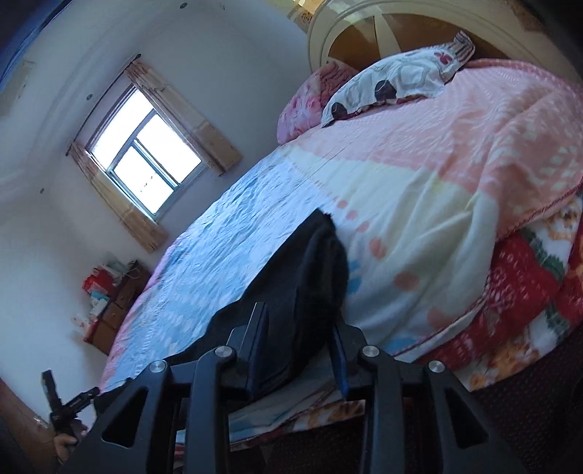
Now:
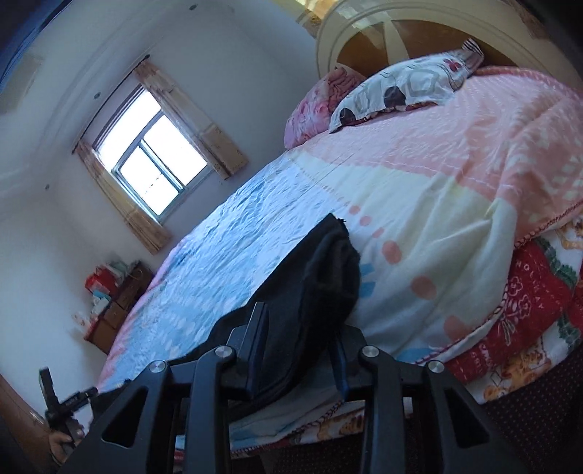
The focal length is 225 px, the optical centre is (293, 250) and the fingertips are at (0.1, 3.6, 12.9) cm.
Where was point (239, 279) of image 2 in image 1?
[234, 274]
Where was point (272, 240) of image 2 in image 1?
[265, 236]
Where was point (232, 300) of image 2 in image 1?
[227, 295]
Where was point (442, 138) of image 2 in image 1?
[428, 132]
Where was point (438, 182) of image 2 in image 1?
[422, 177]
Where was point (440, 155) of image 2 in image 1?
[426, 148]
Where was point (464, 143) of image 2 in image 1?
[449, 136]
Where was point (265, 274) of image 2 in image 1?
[258, 269]
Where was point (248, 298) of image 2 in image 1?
[242, 292]
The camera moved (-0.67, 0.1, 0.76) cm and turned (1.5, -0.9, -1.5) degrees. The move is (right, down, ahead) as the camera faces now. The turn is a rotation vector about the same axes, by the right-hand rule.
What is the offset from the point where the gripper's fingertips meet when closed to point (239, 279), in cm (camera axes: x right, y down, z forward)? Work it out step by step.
In image 1: (234, 274)
Lens distortion: small
Corrected for the turn = (234, 274) rotated by (-1.5, 0.9, 1.5) degrees = (237, 278)
Shift in x = 237 − 239 = -2 px, too small to triangulate
Depth by eye ≈ 35.7 cm
Right of the camera ≈ -8.8 cm
Down from the camera ≈ 4.6 cm
From the fingertips = (right, down, depth) − fingertips = (-8.8, 4.6, 35.7) − (0.1, 3.6, 12.9) = (-8.9, 1.0, 22.8) cm
Would the fingertips close on that exact spot? no
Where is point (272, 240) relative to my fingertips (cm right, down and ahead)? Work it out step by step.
In image 1: (265, 236)
Lens distortion: small
Corrected for the turn = (265, 236) rotated by (-1.5, 0.9, 1.5) degrees = (269, 241)
Shift in x = 269 − 272 = -3 px, too small to triangulate
Depth by eye ≈ 37.6 cm
Right of the camera = (x − centre x) × depth / focal length = (272 − 293) × 37.6 / 225 = -3.5 cm
Down from the camera = (y − centre y) × depth / focal length = (240 − 250) × 37.6 / 225 = -1.7 cm
From the fingertips = (right, down, depth) − fingertips = (-3.5, -1.7, 37.6) − (0.1, 3.6, 12.9) = (-3.6, -5.3, 24.7) cm
Would the fingertips close on that exact spot? no
